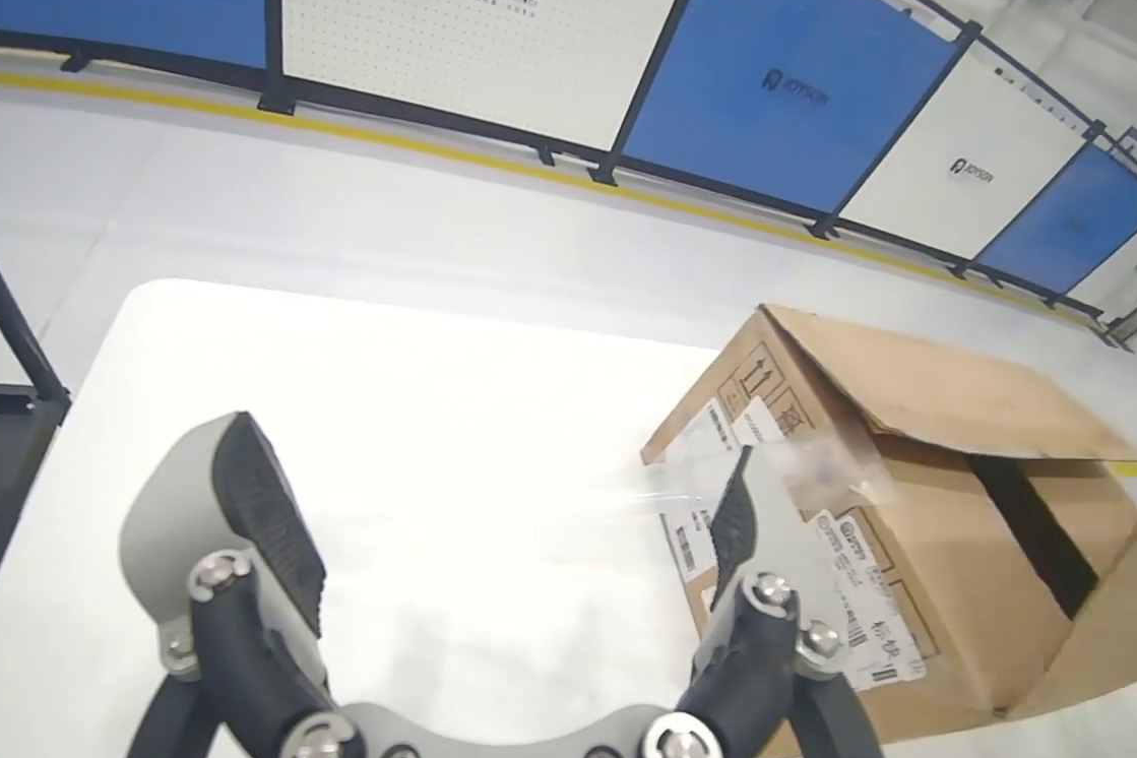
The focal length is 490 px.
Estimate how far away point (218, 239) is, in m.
1.390
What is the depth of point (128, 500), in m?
0.284
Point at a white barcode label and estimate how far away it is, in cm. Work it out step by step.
Position in the image: (881, 645)
Edges: (815, 517), (891, 681)
Size in pixels = √((891 - 815)² + (681 - 517)²) = 181 px
Real size ≈ 8.4 cm
Distance = focal length · real size / size in pixels = 490 · 8.4 / 181 = 22.7 cm
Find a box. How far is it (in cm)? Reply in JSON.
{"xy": [990, 522], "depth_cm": 24.7}
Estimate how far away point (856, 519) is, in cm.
24.0
